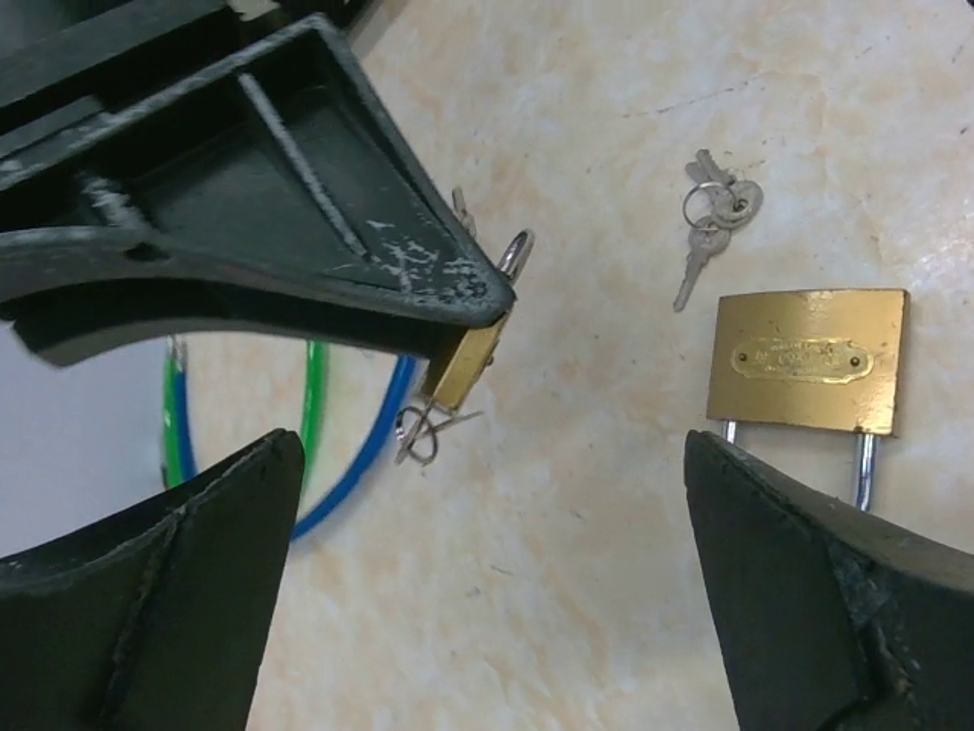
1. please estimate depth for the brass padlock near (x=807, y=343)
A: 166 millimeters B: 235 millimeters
B: 235 millimeters
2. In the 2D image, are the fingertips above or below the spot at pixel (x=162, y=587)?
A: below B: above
B: above
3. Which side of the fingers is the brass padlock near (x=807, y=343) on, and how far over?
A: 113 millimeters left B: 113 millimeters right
B: 113 millimeters right
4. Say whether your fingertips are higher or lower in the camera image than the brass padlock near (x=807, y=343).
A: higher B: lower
B: lower
